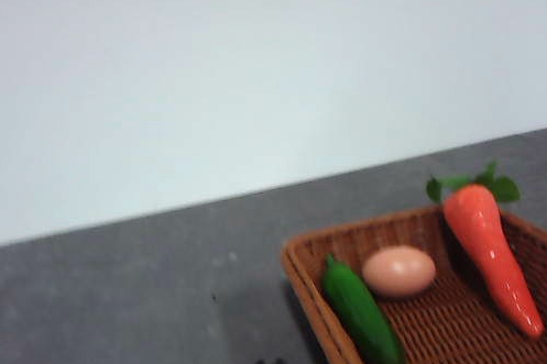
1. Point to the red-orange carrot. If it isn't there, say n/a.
column 491, row 255
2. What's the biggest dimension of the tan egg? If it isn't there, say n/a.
6.1 centimeters
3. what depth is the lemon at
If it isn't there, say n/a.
n/a
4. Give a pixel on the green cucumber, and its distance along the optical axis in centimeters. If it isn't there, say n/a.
column 362, row 319, 36.0 centimeters
